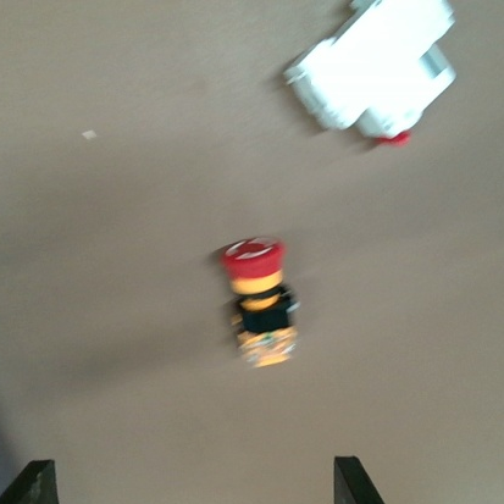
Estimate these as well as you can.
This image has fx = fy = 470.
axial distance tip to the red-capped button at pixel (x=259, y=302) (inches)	5.3
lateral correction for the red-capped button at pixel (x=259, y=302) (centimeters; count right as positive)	3.3
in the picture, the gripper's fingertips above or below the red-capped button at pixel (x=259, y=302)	below
